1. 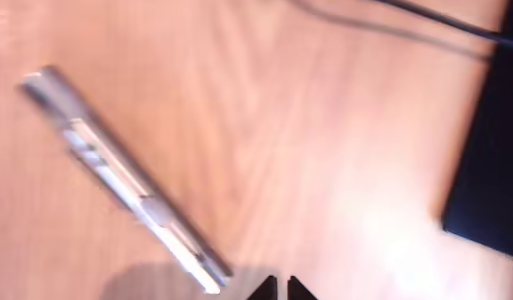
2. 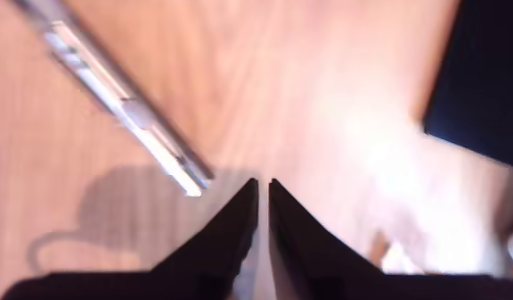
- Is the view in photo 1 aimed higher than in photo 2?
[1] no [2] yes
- [2] yes
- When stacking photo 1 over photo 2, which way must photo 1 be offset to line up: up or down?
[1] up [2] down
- [1] up
